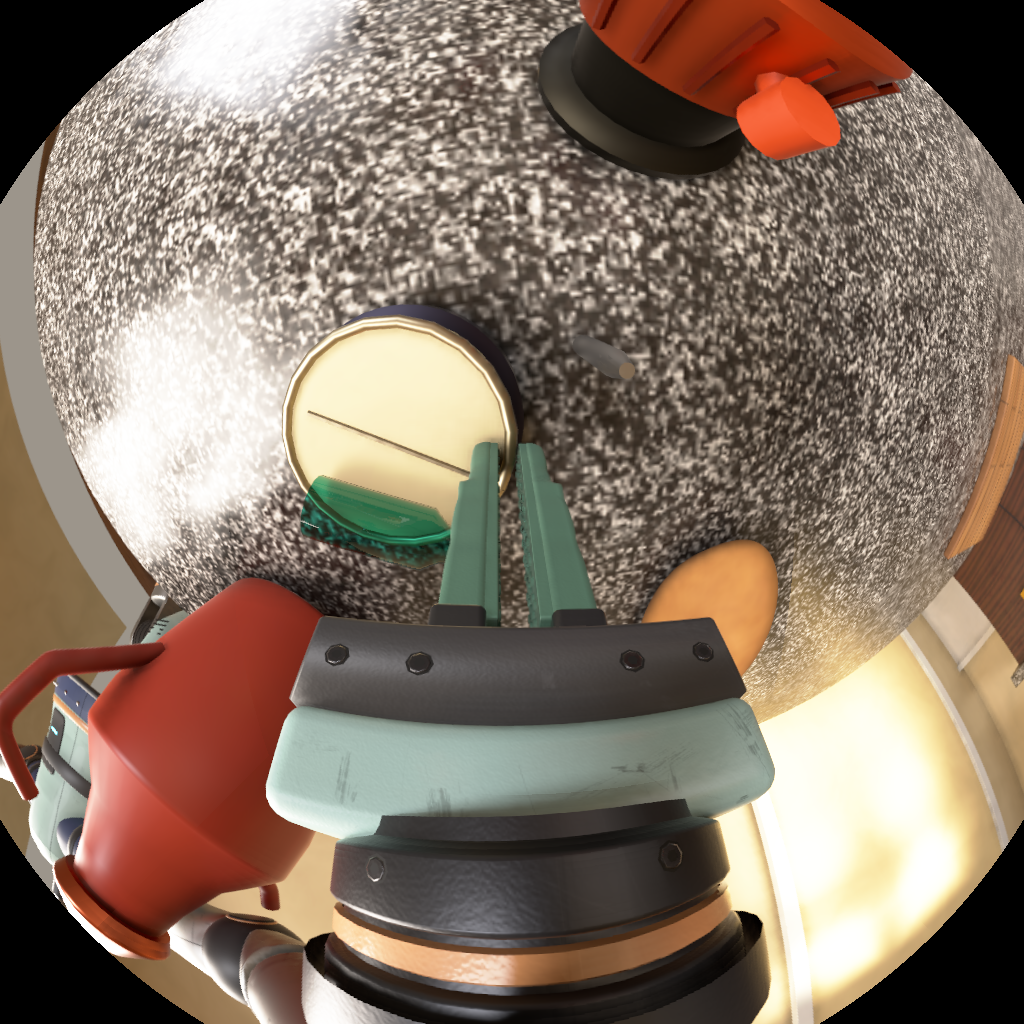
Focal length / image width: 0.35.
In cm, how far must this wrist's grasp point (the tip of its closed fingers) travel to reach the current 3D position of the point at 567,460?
6.1

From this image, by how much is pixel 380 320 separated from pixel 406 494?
0.279 feet

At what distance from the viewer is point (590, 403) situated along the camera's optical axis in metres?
0.196

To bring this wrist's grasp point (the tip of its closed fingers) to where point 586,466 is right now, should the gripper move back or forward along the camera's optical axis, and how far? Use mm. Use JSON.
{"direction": "forward", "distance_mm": 52}

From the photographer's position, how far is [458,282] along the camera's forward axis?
0.518 ft

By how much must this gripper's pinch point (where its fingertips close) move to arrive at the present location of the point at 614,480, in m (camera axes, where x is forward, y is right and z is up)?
(0.057, 0.068, -0.004)

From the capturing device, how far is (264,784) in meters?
0.134

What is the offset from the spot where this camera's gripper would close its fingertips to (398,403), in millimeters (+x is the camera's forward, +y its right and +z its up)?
(-16, -48, 24)

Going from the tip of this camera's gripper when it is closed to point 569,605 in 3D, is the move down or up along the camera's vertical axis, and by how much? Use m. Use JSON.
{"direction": "down", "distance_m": 0.046}

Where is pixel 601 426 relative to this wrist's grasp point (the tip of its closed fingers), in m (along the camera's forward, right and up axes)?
(0.037, 0.055, 0.026)

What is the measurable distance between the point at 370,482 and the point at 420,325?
0.266 ft

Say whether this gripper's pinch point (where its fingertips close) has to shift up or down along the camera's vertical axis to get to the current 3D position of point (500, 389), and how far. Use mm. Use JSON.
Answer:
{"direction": "up", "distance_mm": 27}

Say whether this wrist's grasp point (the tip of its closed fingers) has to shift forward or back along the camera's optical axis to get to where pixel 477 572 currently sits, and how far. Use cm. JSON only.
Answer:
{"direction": "back", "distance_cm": 7.7}

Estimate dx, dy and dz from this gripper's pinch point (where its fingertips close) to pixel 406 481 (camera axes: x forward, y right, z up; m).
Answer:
(0.005, -0.050, -0.010)

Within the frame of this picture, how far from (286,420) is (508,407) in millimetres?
108

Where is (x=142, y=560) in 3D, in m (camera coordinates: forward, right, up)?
(0.261, -0.436, -0.057)

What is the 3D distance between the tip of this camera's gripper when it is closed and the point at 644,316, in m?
0.111

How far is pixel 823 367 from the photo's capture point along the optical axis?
0.174 m

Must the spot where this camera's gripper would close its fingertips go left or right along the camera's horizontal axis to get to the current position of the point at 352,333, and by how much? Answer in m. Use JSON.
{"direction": "left", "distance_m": 0.065}

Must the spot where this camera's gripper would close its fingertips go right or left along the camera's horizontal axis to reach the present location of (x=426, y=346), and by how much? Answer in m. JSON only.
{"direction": "left", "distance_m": 0.034}
